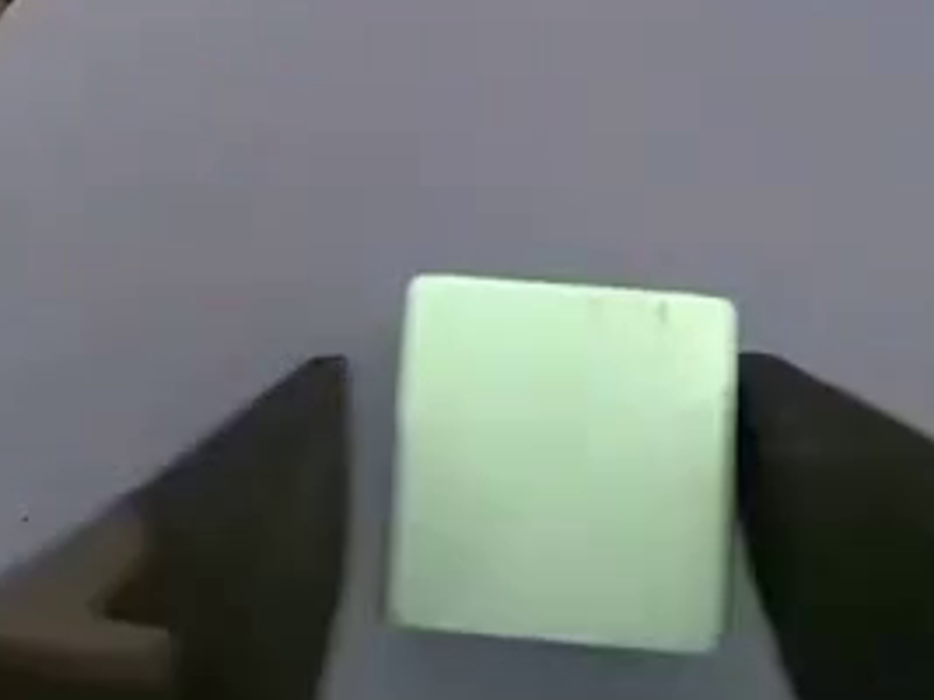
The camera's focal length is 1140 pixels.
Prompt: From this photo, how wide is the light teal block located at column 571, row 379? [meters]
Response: 0.029 m

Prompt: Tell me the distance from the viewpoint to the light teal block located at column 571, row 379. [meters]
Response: 0.100 m

